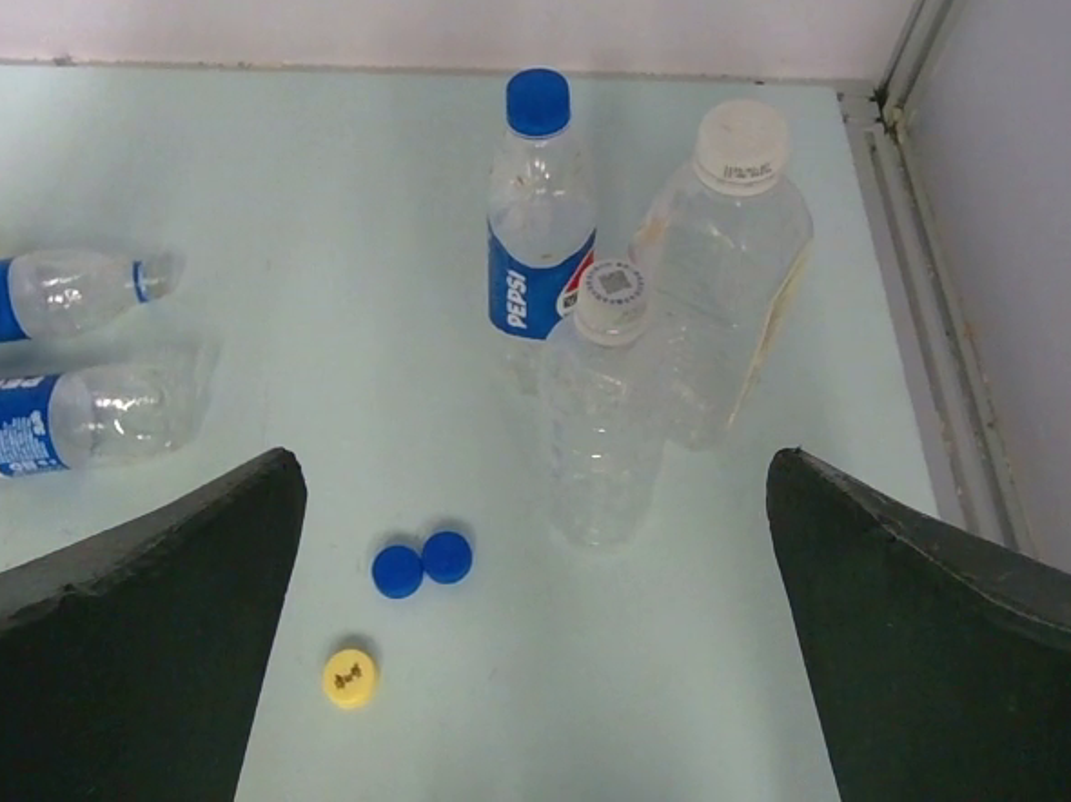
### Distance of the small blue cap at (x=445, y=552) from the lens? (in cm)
About 46.7cm from the camera.

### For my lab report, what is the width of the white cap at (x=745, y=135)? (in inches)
Around 1.6in across.

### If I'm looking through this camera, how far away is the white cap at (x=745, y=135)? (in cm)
The camera is 33.9cm from the white cap at (x=745, y=135).

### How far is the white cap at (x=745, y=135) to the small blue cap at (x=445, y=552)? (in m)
Around 0.287m.

